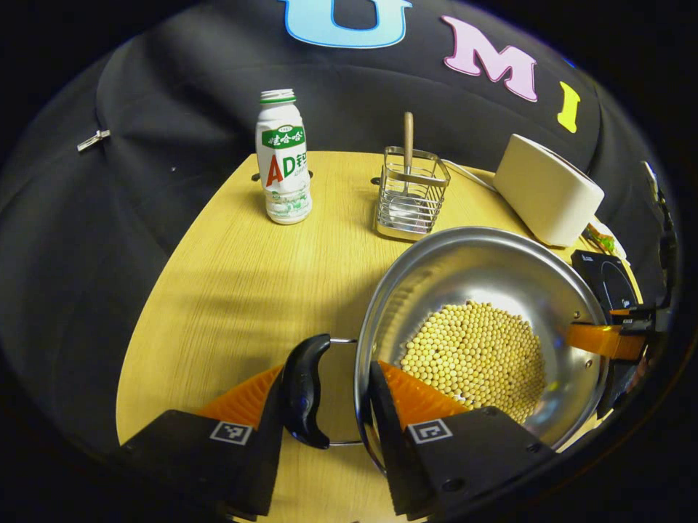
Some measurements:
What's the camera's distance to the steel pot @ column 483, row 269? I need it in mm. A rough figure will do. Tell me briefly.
I'd say 223 mm.
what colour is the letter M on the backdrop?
The letter M is pink.
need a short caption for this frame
A gripper holds the black handle of a metal pan containing dried beans on a wooden table.
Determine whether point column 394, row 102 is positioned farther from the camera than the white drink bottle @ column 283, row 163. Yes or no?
Yes
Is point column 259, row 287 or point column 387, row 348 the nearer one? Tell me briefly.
The closer one is point column 387, row 348.
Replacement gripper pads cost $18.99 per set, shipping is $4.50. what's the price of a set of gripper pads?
A set of gripper pads costs $18.99.
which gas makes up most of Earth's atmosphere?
Nitrogen
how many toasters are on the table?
There is one toaster on the table.
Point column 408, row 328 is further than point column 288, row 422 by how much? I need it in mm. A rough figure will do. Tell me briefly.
Point column 408, row 328 is farther by 111 mm.
